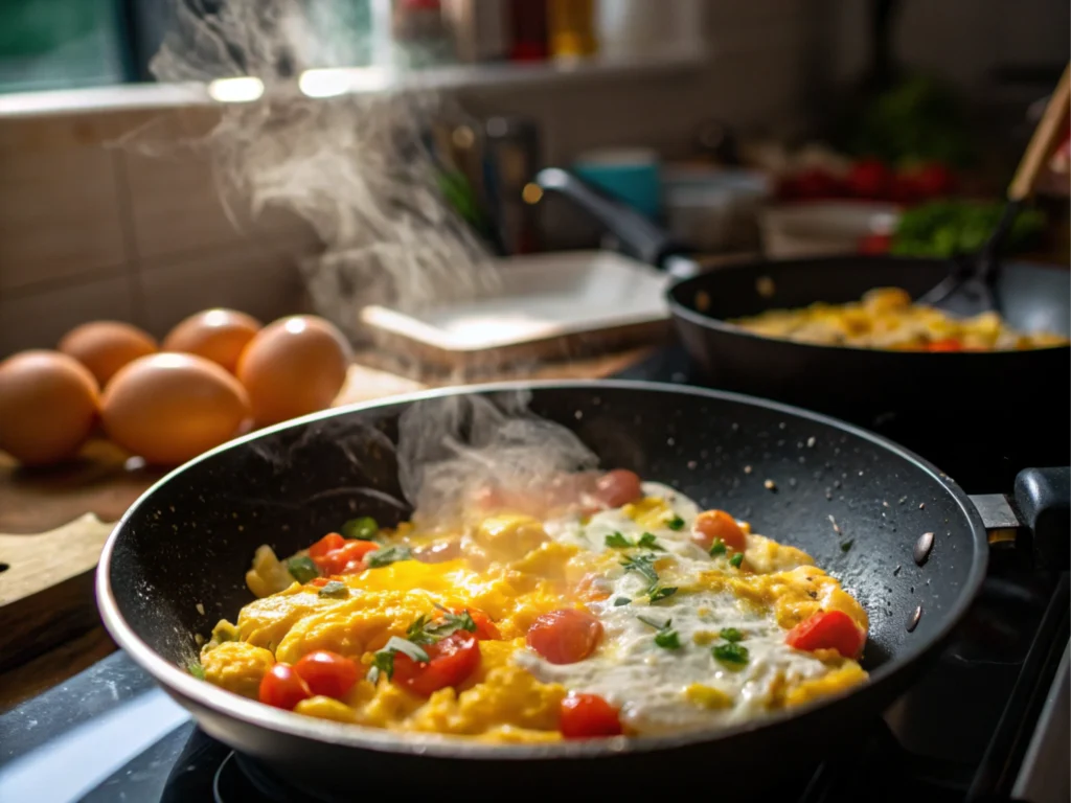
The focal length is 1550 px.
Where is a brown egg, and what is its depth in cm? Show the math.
Position in the image: (173, 407)
Endpoints: (100, 411), (249, 404)
Span in pixels = sqrt((249 - 100)**2 + (411 - 404)**2) = 149 px
Real span ~ 6.5 cm
Depth = focal length * real span / span in pixels = 1550 * 6.5 / 149 = 67.6 cm
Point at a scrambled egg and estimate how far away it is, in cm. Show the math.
Position in the image: (539, 584)
Endpoints: (212, 633), (865, 617)
Span in pixels = sqrt((865 - 212)**2 + (633 - 617)**2) = 653 px
Real span ~ 22.7 cm
Depth = focal length * real span / span in pixels = 1550 * 22.7 / 653 = 53.9 cm
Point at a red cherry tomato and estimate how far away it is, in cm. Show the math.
Position in the image: (439, 665)
Endpoints: (395, 682), (479, 647)
Span in pixels = sqrt((479 - 395)**2 + (682 - 647)**2) = 91 px
Real span ~ 3.0 cm
Depth = focal length * real span / span in pixels = 1550 * 3.0 / 91 = 51.1 cm
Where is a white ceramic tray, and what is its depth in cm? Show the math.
Position in the image: (534, 311)
Endpoints: (376, 339), (665, 289)
Span in pixels = sqrt((665 - 376)**2 + (339 - 289)**2) = 293 px
Real span ~ 17.3 cm
Depth = focal length * real span / span in pixels = 1550 * 17.3 / 293 = 91.5 cm
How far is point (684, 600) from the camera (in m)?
0.547
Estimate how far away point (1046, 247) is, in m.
1.086
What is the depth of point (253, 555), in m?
0.605
